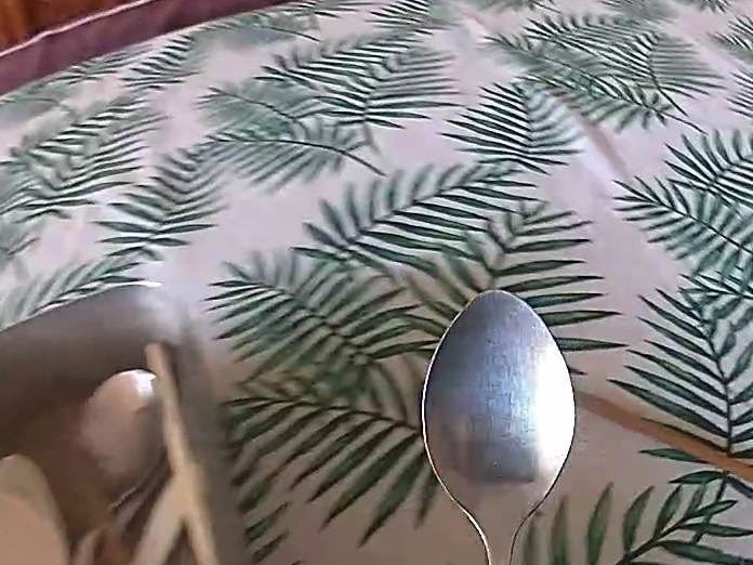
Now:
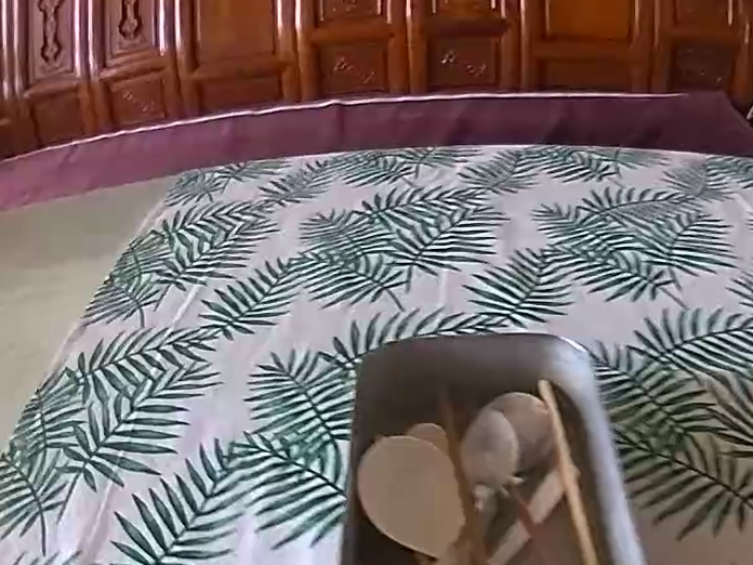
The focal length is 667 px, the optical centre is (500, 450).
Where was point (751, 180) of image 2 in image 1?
[488, 0]
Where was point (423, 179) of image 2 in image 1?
[81, 97]
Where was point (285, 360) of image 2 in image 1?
out of view
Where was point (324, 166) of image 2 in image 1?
out of view
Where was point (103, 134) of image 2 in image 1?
out of view
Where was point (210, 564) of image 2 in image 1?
out of view
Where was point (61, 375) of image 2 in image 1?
out of view
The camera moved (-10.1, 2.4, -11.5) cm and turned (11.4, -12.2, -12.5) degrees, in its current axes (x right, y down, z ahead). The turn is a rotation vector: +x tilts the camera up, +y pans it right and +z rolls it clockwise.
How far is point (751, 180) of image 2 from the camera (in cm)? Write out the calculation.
In image 1: (488, 0)
Lens distortion: too large to triangulate
Estimated depth: about 64.7 cm
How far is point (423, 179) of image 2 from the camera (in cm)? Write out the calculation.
In image 1: (81, 97)
Lens distortion: too large to triangulate
Estimated depth: about 61.4 cm
